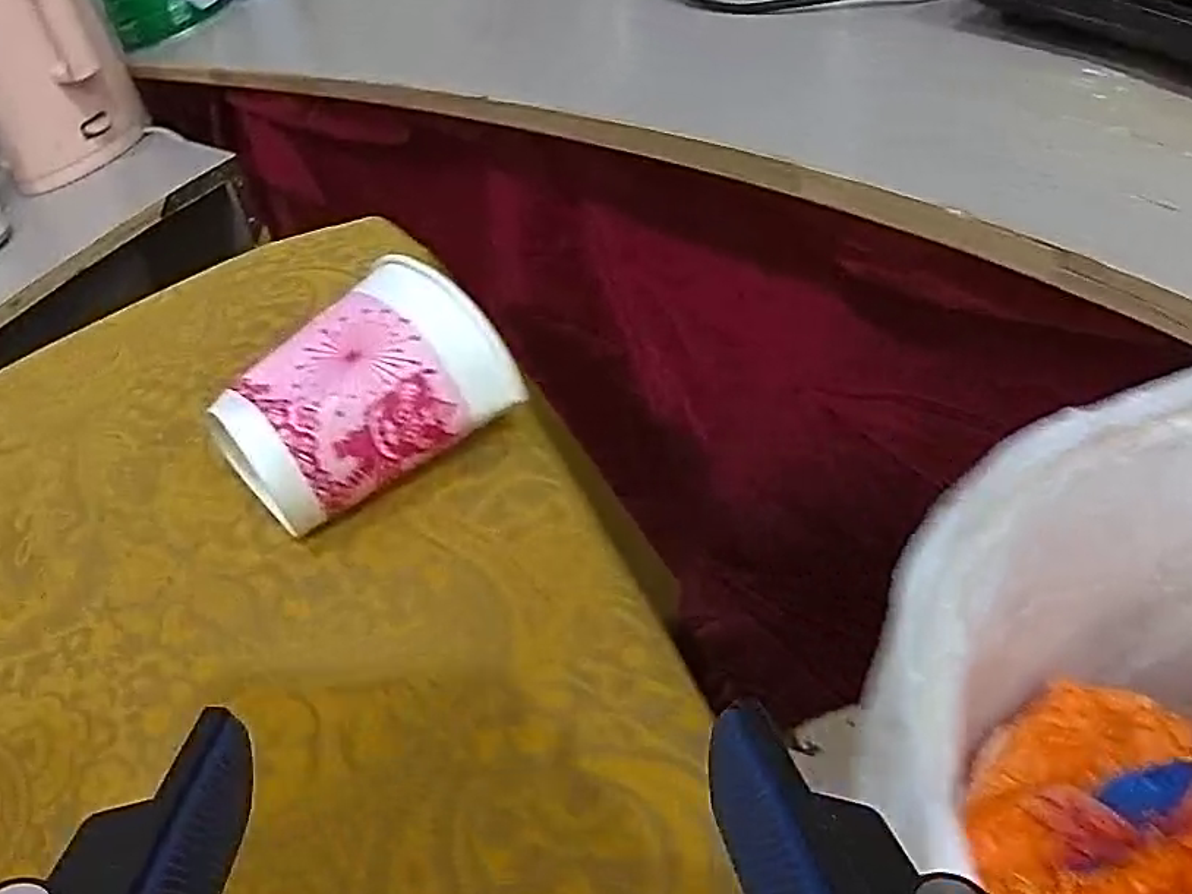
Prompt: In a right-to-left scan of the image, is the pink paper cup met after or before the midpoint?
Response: After.

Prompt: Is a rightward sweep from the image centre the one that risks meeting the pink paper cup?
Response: No.

